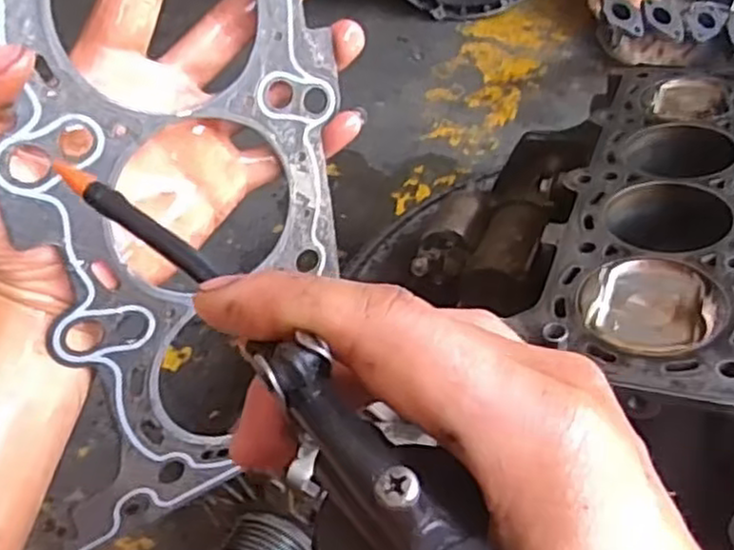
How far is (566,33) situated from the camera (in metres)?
1.240

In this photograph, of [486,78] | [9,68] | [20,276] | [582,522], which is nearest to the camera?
[582,522]

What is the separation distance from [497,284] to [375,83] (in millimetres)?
682

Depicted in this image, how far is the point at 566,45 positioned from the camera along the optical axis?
121.5 centimetres

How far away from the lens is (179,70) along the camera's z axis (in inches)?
11.82

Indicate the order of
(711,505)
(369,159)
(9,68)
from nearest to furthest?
1. (9,68)
2. (711,505)
3. (369,159)

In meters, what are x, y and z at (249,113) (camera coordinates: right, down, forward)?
(-0.049, -0.068, 0.303)

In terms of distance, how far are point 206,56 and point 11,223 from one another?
10.0 centimetres

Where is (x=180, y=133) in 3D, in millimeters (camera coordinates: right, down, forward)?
(-78, -60, 306)

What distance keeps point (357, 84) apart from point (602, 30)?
1.303ft

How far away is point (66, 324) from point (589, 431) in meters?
0.220

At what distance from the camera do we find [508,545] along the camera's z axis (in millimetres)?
143

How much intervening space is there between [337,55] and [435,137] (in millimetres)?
779

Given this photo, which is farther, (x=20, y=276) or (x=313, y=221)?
(x=313, y=221)

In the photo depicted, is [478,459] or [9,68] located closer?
[478,459]

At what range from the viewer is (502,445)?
0.142m

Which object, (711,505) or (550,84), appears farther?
(550,84)

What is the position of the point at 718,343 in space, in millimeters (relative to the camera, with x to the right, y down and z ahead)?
(169, 33, 336)

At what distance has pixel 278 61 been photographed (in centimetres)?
30.0

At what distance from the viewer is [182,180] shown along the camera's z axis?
313 mm

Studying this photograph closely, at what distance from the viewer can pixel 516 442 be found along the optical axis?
14.1cm

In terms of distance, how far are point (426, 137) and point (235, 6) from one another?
797 millimetres

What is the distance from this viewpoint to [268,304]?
158 mm
